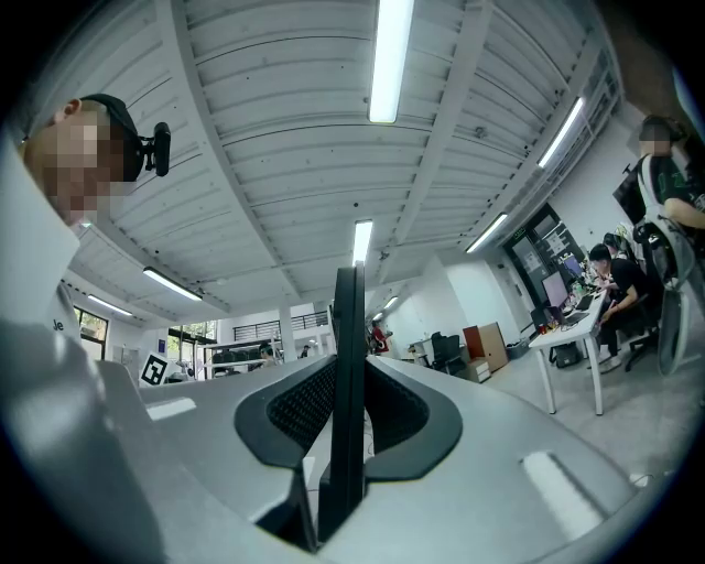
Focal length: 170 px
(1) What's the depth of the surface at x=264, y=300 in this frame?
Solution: roughly 3.884 m
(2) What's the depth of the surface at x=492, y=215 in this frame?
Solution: roughly 2.648 m
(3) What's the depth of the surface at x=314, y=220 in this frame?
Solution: roughly 2.124 m
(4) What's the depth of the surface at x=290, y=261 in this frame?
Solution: roughly 2.790 m
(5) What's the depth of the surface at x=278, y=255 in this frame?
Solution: roughly 2.550 m
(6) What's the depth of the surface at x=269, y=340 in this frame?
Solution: roughly 3.194 m
